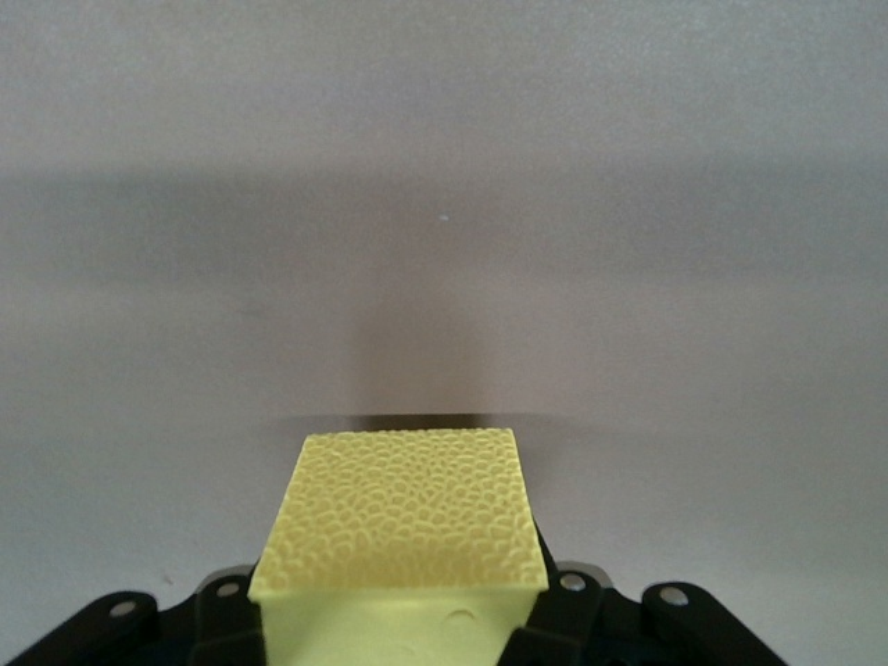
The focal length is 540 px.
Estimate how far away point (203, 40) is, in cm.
13.5
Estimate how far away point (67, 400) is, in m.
0.175
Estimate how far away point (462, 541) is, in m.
0.112
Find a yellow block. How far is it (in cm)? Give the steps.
Pixel: (403, 561)
Endpoints: (265, 547), (539, 547)
Size in the image = 539 - 265 = 274 px
Real size ≈ 5.8 cm
Distance = focal length · real size / size in the image = 540 · 5.8 / 274 = 11.4 cm
